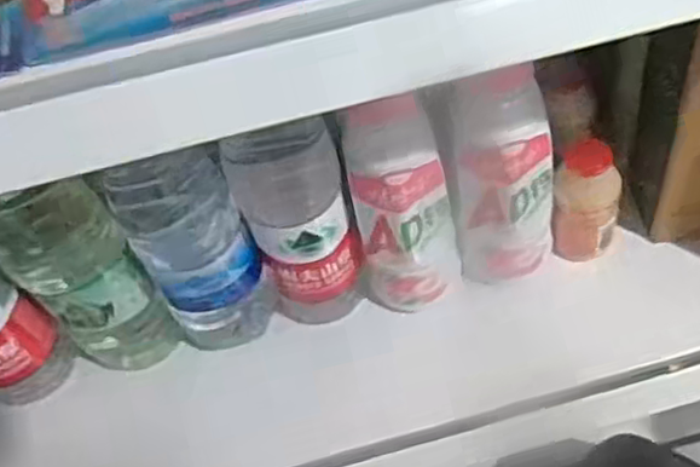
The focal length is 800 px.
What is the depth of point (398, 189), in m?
0.467
